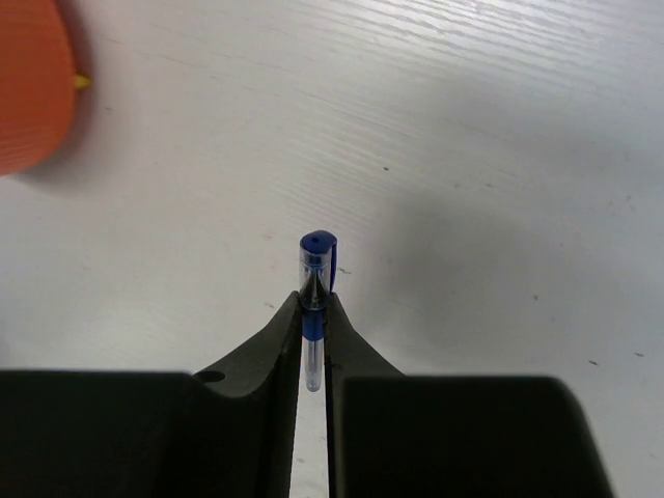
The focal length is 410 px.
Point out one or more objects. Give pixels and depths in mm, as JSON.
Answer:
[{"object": "thin blue-capped pen", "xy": [316, 272], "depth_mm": 119}]

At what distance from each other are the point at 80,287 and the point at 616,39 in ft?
1.281

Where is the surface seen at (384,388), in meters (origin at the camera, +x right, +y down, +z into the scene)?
(0.004, 0.011, 0.033)

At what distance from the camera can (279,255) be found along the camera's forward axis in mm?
263

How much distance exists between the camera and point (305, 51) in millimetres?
205

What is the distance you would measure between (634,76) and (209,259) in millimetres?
254

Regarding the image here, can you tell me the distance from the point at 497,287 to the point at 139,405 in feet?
0.731

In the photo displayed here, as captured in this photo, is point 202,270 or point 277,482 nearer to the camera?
point 277,482

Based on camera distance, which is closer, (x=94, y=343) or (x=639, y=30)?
(x=639, y=30)

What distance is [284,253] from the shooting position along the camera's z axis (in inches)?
10.30

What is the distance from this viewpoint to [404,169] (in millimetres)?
216

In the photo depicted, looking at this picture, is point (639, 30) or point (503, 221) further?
point (503, 221)

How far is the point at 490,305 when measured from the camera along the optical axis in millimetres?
233

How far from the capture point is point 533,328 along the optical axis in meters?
0.231

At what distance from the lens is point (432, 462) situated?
0.030 m

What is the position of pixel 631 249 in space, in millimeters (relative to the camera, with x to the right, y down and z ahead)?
(147, -3, 198)

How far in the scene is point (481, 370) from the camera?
25.2 centimetres

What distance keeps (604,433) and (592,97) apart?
198mm
